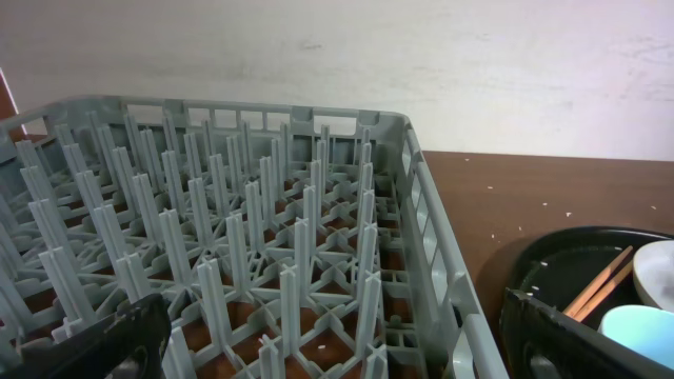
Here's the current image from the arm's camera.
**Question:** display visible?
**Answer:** no

**Question:** Is it the spot at <155, 166> or the spot at <418, 361> that's farther from the camera?
**Answer:** spot at <155, 166>

**Question:** Where in the image do you see the off-white wall, and how far from the camera (in inches)?
**Answer:** <422, 63>, 21.9 in

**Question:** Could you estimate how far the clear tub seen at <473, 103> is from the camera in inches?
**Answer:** not visible

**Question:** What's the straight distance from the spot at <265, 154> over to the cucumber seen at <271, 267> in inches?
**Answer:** no cucumber visible

**Question:** What depth does the camera see the spot at <133, 35> at in inches?
**Answer:** 21.2

